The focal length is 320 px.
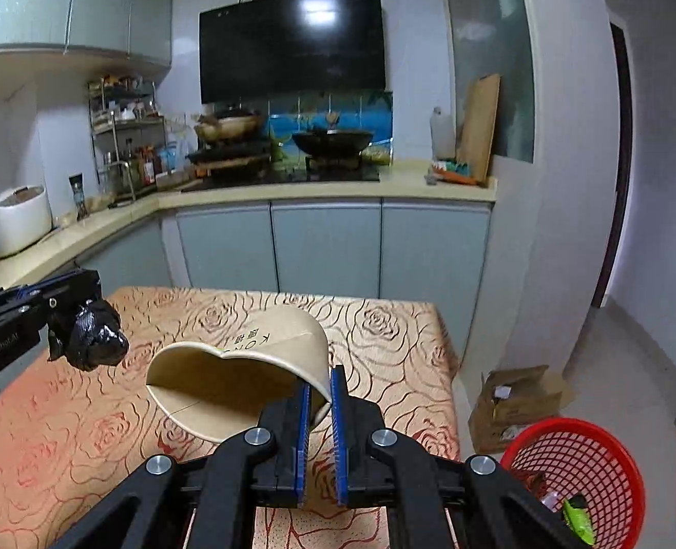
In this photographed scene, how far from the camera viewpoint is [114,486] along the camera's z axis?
0.195 m

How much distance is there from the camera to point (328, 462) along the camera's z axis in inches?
9.87

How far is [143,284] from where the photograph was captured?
94.6cm

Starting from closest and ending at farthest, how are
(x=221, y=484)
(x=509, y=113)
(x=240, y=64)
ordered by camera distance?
(x=221, y=484), (x=509, y=113), (x=240, y=64)

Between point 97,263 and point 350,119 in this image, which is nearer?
point 97,263

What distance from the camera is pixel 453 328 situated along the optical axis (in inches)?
46.35

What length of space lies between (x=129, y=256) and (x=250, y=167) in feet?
1.808

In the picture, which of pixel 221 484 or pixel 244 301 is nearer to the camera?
pixel 221 484

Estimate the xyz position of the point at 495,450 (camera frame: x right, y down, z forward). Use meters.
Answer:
(0.554, 0.588, 0.864)

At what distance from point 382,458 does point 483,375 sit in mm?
1115

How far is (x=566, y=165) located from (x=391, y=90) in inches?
36.85

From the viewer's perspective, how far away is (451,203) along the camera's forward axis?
0.972m

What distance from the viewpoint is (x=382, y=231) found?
40.32 inches

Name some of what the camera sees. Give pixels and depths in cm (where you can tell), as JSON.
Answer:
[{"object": "squashed paper cup", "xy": [241, 373], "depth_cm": 15.2}, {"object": "red basket", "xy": [595, 455]}]

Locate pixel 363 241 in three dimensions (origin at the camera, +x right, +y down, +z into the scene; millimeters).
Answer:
(85, -108, 1043)

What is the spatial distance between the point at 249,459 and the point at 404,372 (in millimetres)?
320

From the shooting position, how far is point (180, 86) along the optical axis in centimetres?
127.4

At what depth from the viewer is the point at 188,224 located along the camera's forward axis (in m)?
1.041
